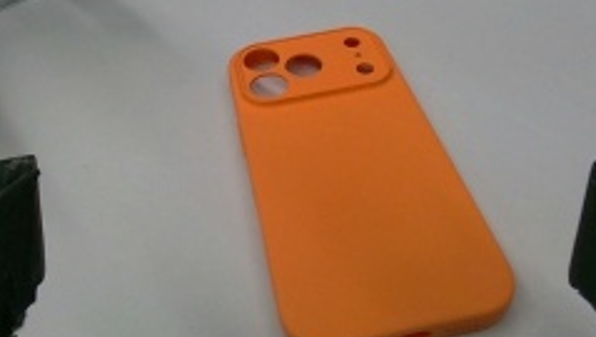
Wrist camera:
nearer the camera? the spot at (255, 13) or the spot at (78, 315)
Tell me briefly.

I'd say the spot at (78, 315).

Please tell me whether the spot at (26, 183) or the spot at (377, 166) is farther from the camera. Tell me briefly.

Looks like the spot at (377, 166).

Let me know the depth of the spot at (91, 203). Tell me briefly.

Its depth is about 21.6 centimetres.

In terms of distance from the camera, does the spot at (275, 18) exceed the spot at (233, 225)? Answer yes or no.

Yes

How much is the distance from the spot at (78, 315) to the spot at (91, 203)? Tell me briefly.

Somewhere around 5.0 centimetres.

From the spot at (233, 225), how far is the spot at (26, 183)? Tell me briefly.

~13.1 centimetres

